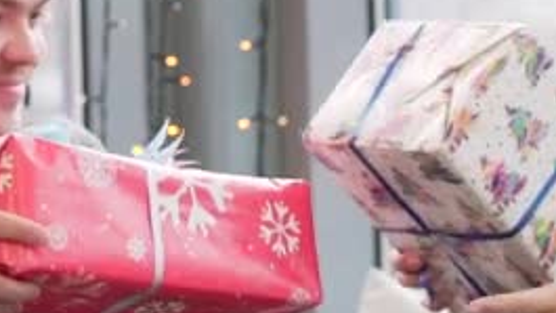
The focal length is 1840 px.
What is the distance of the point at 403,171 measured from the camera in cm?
163

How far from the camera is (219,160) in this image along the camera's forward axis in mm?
3714

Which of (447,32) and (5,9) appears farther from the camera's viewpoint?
(5,9)

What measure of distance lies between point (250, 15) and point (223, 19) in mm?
62

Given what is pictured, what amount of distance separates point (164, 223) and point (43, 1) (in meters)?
0.54

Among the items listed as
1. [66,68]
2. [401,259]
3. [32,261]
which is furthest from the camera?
[66,68]

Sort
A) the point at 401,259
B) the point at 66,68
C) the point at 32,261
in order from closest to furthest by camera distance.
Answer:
1. the point at 32,261
2. the point at 401,259
3. the point at 66,68

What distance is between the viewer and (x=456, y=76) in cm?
163

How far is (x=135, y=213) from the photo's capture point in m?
1.62

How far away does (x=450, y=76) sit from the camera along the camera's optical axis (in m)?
1.63

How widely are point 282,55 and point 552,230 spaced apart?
2.09 meters

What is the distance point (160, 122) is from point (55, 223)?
7.38 ft

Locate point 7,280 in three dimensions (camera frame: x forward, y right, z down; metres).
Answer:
(1.54, -0.23, 0.10)

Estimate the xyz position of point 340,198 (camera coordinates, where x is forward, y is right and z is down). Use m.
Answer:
(3.67, 0.13, 0.08)

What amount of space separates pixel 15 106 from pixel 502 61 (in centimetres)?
68

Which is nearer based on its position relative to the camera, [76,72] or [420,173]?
[420,173]

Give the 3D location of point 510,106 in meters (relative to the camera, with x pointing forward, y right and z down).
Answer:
(1.62, 0.21, -0.04)

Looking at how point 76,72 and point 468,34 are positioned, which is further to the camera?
point 76,72

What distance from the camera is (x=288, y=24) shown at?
12.1 ft

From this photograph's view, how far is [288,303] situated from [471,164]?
227 millimetres

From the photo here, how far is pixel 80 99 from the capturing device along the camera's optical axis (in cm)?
370

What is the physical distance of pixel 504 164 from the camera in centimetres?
160

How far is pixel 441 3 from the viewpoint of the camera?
143 inches
